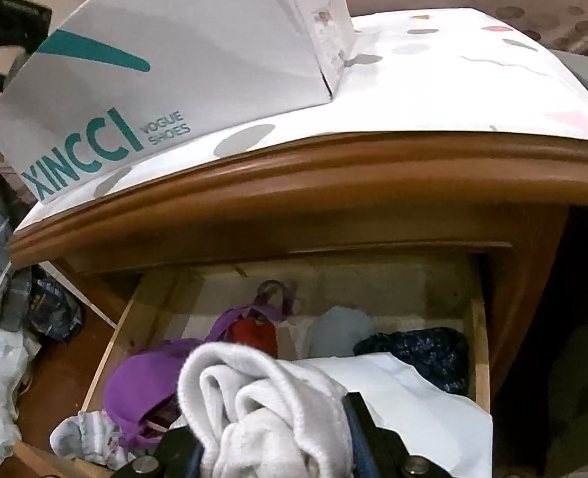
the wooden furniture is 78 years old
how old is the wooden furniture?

78 years old

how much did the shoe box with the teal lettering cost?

can't tell from the photo

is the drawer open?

yes, it's pulled open and you can see the stuff inside.

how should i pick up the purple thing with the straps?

grip it gently by the fabric and lift slowly so the straps don't snag on anything.

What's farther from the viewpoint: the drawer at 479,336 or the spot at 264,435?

drawer

